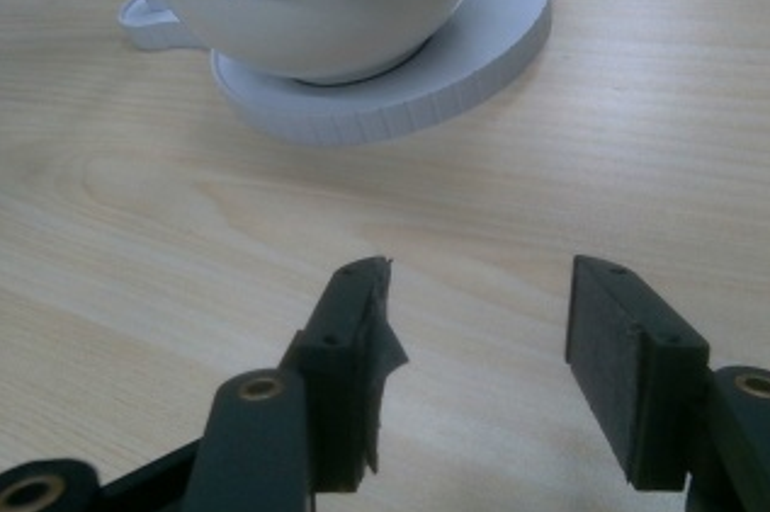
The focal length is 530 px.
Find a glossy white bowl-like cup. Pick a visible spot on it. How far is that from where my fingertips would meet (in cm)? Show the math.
Where the fingertips would meet: pixel (473, 292), depth ≈ 11.2 cm
Glossy white bowl-like cup: pixel (326, 27), depth ≈ 17.7 cm
Forward = object depth - fingertip depth = 17.7 - 11.2 = 6.5 cm
Right of the fingertips ≈ -4.4 cm
Down from the fingertips ≈ -8.5 cm
Distance = √(forward² + right² + down²) = √(6.5² + (-4.4)² + (-8.5)²) = 11.6 cm
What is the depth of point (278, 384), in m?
0.069
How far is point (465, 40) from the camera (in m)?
0.223
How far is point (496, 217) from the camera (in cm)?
18.1
